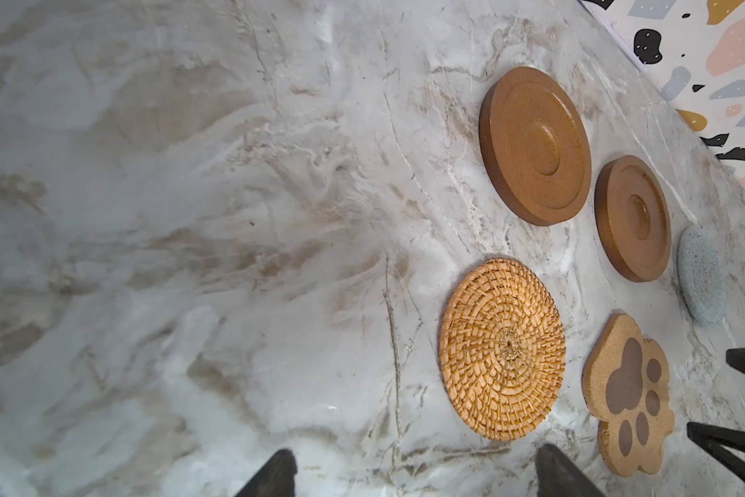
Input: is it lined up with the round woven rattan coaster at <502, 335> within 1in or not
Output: No.
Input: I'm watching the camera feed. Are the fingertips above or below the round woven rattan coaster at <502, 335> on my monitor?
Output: Below.
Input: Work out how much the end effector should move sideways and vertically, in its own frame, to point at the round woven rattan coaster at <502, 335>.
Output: 5.5cm to the right; 3.5cm down.
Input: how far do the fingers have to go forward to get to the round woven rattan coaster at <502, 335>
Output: 10.6cm.
